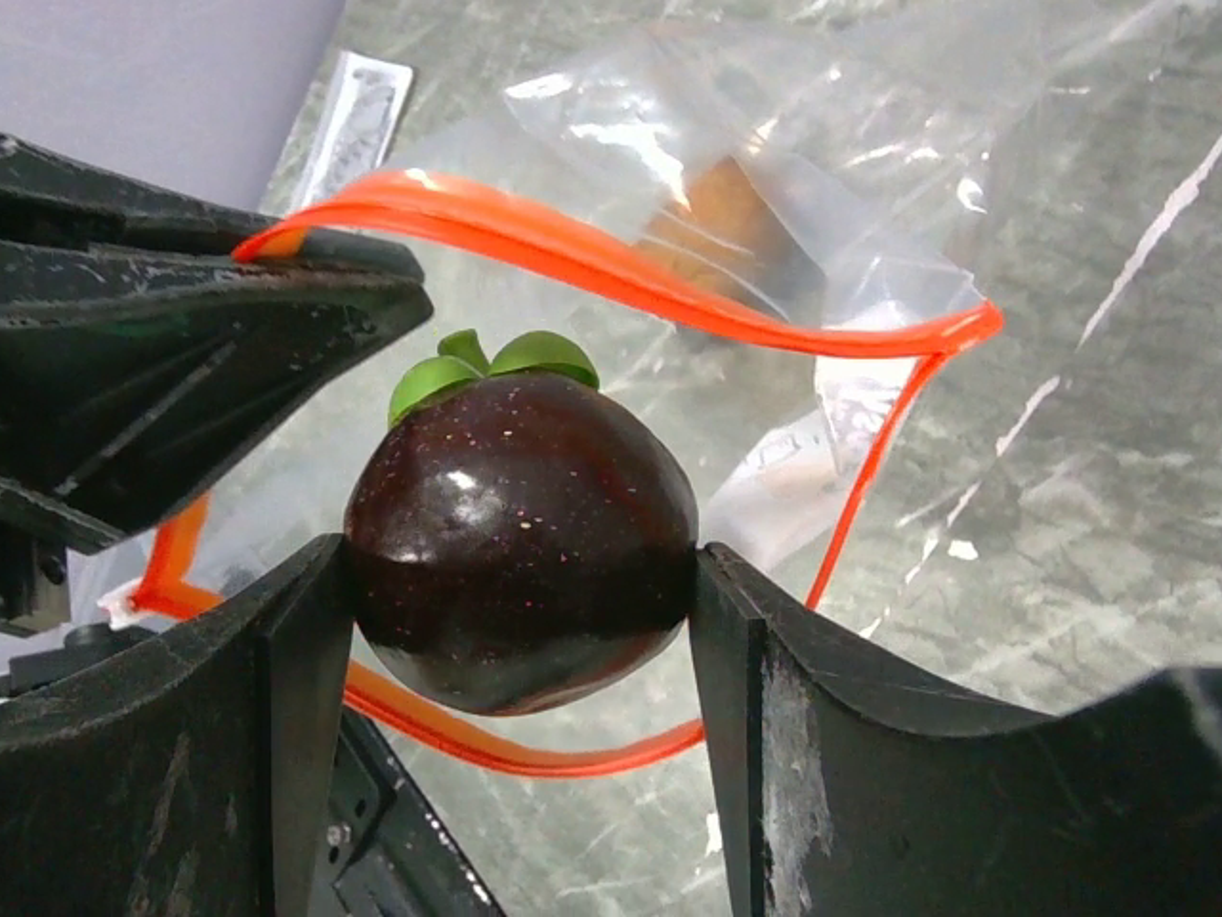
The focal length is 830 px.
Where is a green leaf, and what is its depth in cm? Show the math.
Position in the image: (541, 352)
Edge pixels: (500, 349), (591, 363)
Apparent span = sqrt((591 - 500)^2 + (363 - 349)^2) = 92 px
Physical span: about 1.7 cm
Depth = focal length * physical span / apparent span = 830 * 1.7 / 92 = 15.3 cm
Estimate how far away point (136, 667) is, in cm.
9.0
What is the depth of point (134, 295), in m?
0.136
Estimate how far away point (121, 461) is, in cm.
16.3
